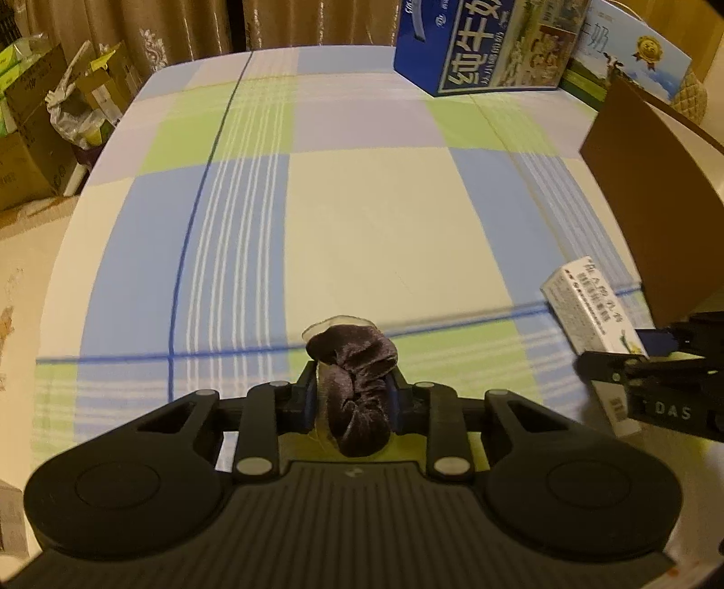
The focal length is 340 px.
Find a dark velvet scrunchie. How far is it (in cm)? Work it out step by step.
Pixel: (358, 385)
Edges: (321, 395), (390, 375)
Apparent span = sqrt((390 - 321)**2 + (395 - 375)**2) = 72 px
Actual span ~ 2.9 cm
Depth = focal length * actual span / apparent span = 340 * 2.9 / 72 = 13.7 cm
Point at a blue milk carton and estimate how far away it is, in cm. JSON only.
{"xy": [480, 50], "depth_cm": 30.4}
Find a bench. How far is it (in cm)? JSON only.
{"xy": [362, 204], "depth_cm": 24.5}
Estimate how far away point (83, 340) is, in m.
0.173
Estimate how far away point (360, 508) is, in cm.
5.0
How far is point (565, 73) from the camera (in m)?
0.412
